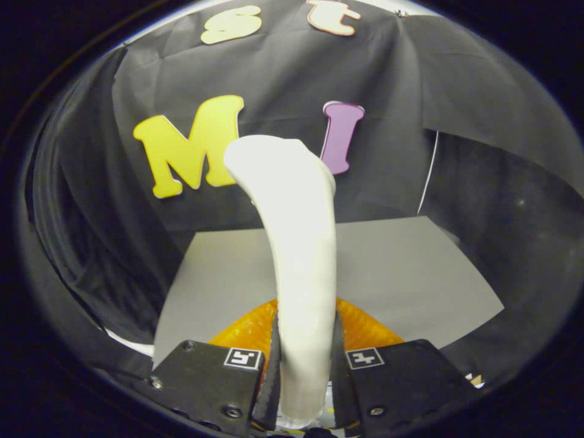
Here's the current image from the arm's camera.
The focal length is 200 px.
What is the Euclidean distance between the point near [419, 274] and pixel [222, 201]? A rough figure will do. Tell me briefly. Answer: Roughly 0.58 m.
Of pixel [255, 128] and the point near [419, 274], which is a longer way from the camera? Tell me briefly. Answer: The more distant is pixel [255, 128].
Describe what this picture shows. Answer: A gripper holds a long, curved white object in front of a dark cloth backdrop decorated with colourful letters, with a flat grey surface below.
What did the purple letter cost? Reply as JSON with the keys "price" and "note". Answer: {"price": null, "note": "The price can't be told from the photo."}
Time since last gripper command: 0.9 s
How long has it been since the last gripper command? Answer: 0.9 s
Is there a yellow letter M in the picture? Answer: Yes, there is.
